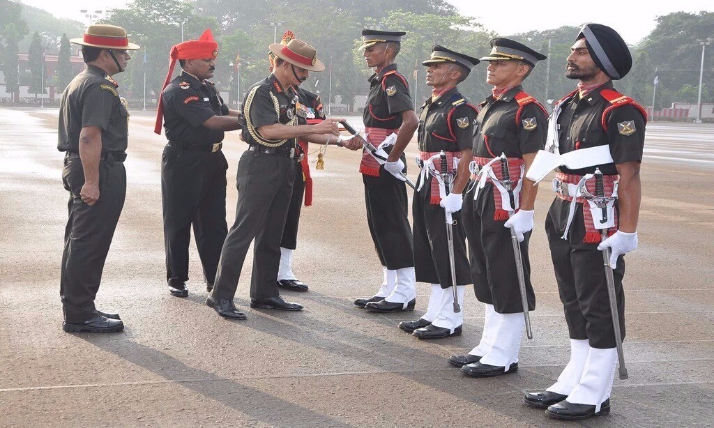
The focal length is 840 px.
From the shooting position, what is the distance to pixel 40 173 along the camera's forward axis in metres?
16.5

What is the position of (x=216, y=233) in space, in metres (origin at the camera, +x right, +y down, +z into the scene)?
(-1.22, 0.17, 7.27)

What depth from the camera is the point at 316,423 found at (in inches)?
170

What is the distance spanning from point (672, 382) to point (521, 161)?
1.60 metres

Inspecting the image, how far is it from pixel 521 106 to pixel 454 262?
1330 millimetres

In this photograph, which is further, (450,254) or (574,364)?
(450,254)

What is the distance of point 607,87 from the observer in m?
4.41

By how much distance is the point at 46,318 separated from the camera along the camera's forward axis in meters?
6.15

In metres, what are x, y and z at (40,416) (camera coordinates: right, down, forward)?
(-1.62, 1.04, 4.29)

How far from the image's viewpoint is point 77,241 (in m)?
5.86

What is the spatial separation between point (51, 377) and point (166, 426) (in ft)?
3.50

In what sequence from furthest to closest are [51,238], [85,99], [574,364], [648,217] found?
1. [648,217]
2. [51,238]
3. [85,99]
4. [574,364]

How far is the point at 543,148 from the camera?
4.96m

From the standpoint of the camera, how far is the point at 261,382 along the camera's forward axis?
4.92 m

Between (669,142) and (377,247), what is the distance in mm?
29450

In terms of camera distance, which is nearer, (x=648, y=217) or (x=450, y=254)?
(x=450, y=254)

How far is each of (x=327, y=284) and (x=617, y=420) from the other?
12.0ft

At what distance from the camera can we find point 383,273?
26.7 feet

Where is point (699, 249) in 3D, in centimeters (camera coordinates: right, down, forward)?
(395, 41, 969)

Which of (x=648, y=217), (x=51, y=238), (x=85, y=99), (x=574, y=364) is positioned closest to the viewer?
(x=574, y=364)

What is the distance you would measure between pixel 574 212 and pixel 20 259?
19.3ft

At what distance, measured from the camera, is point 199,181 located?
23.1ft

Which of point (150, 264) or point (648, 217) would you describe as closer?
point (150, 264)
